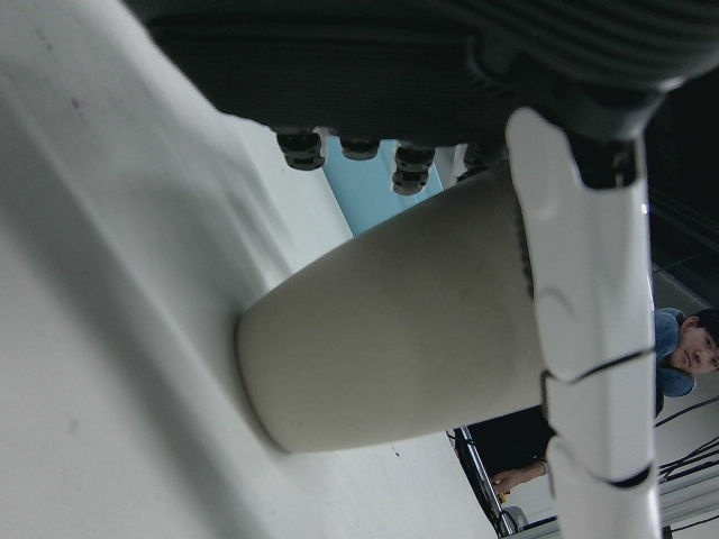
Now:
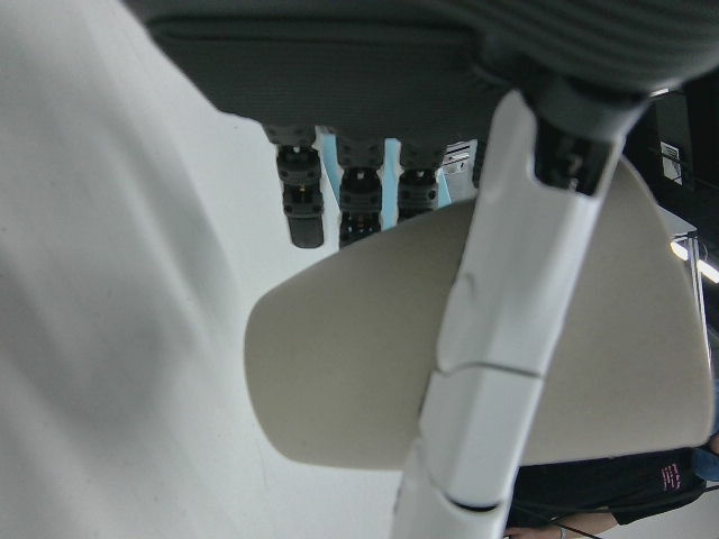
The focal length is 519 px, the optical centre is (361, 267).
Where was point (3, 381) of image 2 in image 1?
[278, 461]
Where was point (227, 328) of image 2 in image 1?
hidden
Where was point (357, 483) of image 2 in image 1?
[423, 466]
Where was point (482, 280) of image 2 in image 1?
moved
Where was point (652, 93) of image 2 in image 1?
on the gripper
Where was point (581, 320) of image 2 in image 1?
out of view
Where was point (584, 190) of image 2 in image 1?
on the gripper
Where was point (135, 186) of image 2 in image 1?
[265, 259]
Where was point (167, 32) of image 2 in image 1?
on the gripper
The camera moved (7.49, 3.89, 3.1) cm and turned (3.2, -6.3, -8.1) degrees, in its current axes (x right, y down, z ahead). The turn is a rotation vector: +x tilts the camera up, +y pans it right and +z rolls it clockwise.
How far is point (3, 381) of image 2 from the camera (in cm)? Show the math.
Same point in image 1: (278, 461)
Lens distortion: small
Without the rotation = (278, 461) rotated by (-3.2, 6.3, 8.1) degrees = (306, 482)
Shift in x = 306 − 3 = 303 px
Pixels from centre = 306 − 361 = -55 px
Depth = (focal length × move right − pixels from centre × move ahead) / shift = (519 × 7.49 − (-55) × 3.1) / 303 = (3887.31 − (-170.5)) / 303 = 4057.81 / 303 = 13.4 cm
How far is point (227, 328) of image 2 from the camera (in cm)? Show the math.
Same point in image 1: hidden, so can't triangulate
Estimated depth ≈ 25.6 cm
